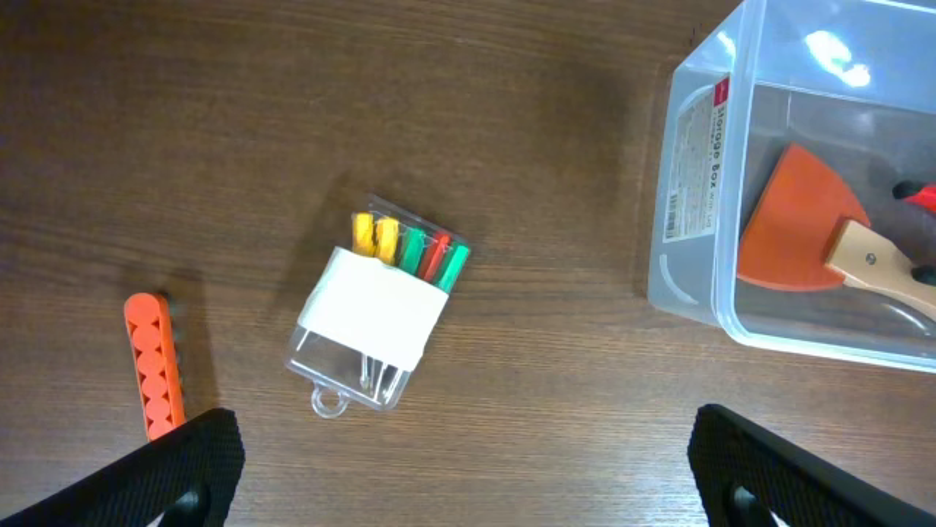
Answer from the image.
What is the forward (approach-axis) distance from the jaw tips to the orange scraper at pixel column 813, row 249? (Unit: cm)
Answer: Looks like 21.4 centimetres.
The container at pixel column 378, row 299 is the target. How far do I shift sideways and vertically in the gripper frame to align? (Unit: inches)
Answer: In the gripper's own frame, pointing the fingers straight at the container at pixel column 378, row 299 calls for a shift of 2.0 inches to the left and 2.4 inches down.
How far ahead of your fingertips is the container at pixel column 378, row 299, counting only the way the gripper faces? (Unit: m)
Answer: About 0.159 metres along the axis.
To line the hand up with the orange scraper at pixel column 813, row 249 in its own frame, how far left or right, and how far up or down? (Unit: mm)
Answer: The gripper should go 228 millimetres to the right and 56 millimetres down.
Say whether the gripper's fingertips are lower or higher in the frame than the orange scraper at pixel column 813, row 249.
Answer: The gripper's fingertips are lower in the frame.
